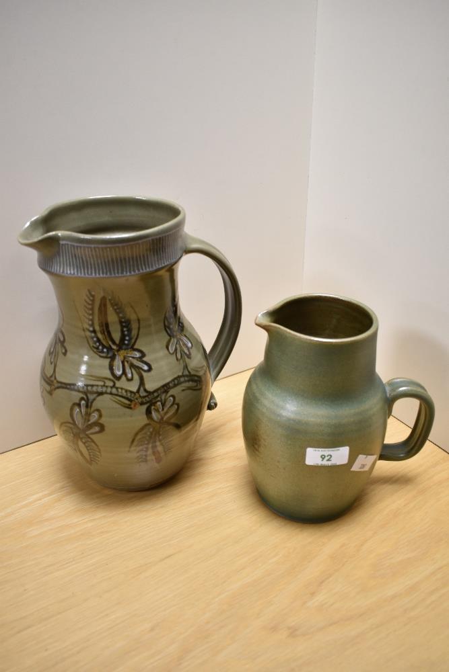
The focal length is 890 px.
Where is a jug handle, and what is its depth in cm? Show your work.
Pixel: (229, 308)
Edges: (212, 245), (216, 406)
Span in the image = √((216 - 212)² + (406 - 245)²) = 161 px
Actual span ≈ 16.1 cm
Distance = focal length · actual span / span in the image = 890 · 16.1 / 161 = 89.0 cm
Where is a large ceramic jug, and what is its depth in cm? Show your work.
Pixel: (126, 337)
Edges: (112, 196), (142, 488)
Span in the image = √((142 - 112)² + (488 - 196)²) = 294 px
Actual span ≈ 26.2 cm
Distance = focal length · actual span / span in the image = 890 · 26.2 / 294 = 79.3 cm
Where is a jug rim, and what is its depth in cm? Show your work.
Pixel: (106, 236)
Edges: (23, 228), (184, 213)
Span in the image = √((184 - 23)² + (228 - 213)²) = 162 px
Actual span ≈ 14.5 cm
Distance = focal length · actual span / span in the image = 890 · 14.5 / 162 = 79.7 cm
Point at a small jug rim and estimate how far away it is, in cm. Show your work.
Pixel: (311, 338)
Edges: (257, 315), (377, 320)
Span in the image = √((377 - 257)² + (320 - 315)²) = 120 px
Actual span ≈ 10.5 cm
Distance = focal length · actual span / span in the image = 890 · 10.5 / 120 = 77.9 cm
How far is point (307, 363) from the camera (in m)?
0.755
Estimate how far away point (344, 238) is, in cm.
98.6
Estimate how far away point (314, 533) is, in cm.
82.1
